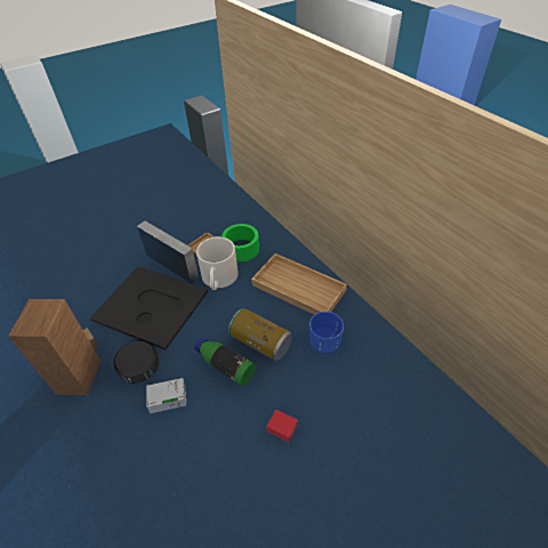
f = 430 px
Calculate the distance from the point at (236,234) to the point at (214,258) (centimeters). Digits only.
10
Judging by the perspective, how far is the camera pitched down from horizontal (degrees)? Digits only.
47
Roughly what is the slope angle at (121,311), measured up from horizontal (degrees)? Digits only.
0
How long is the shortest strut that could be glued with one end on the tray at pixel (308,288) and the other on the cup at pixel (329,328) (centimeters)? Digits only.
2
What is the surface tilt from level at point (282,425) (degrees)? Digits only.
1
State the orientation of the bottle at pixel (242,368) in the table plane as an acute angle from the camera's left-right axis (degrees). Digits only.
35
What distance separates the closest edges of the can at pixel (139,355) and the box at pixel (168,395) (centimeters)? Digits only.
3
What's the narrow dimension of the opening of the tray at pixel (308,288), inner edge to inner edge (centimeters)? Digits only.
10
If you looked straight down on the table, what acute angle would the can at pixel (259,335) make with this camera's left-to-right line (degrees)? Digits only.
34
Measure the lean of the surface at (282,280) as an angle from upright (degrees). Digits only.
90
